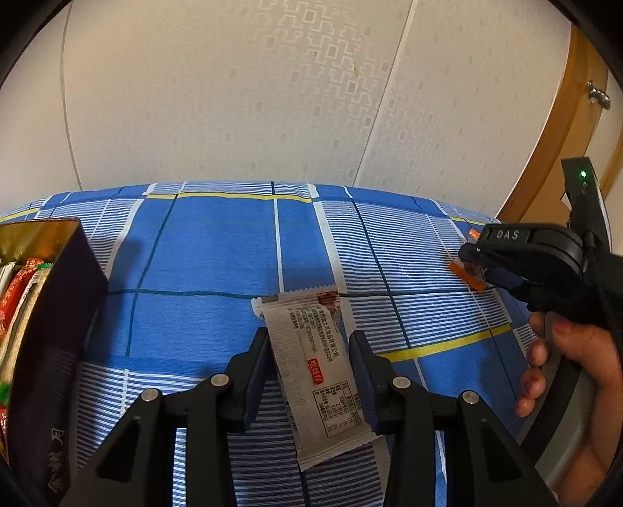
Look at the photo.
which nearer pixel (432, 298) or pixel (342, 433): pixel (342, 433)
depth at pixel (133, 148): 19.4 centimeters
larger camera distance pixel (271, 183) or pixel (460, 154): pixel (460, 154)
front-most of pixel (294, 78), pixel (347, 124): pixel (294, 78)
